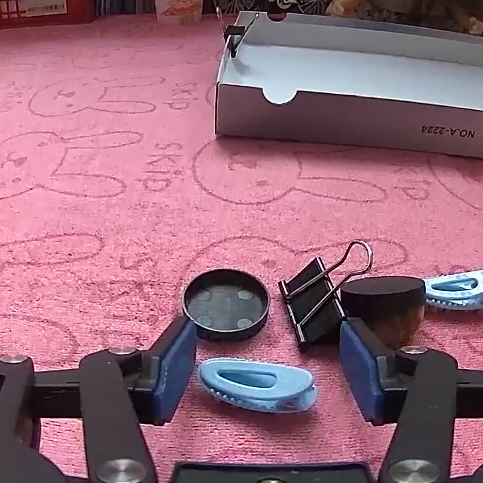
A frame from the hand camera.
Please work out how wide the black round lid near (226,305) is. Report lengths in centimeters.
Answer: 3.4 cm
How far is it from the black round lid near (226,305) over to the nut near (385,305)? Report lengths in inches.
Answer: 2.4 in
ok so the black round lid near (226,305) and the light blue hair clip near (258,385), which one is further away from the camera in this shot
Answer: the black round lid
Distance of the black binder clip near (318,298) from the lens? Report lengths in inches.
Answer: 7.1 in
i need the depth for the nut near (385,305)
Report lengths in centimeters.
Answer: 17.4 cm
